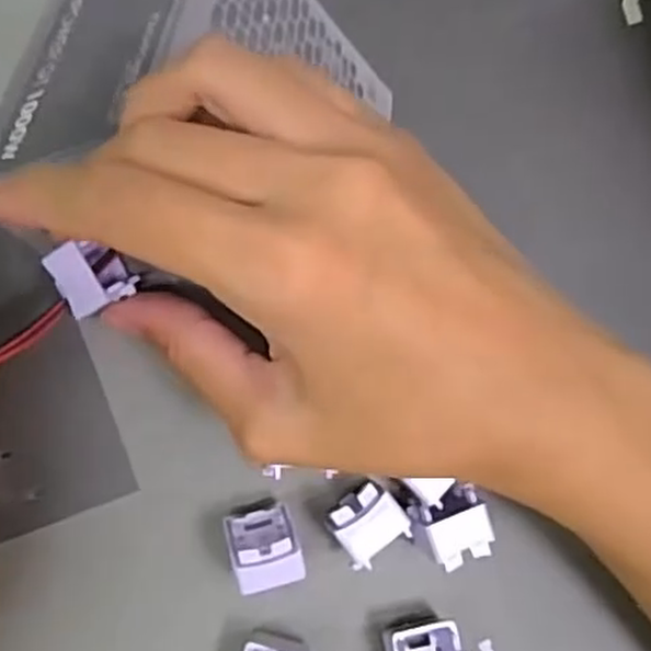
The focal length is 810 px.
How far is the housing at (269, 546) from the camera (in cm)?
23.2
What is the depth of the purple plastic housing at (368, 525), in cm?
23.6
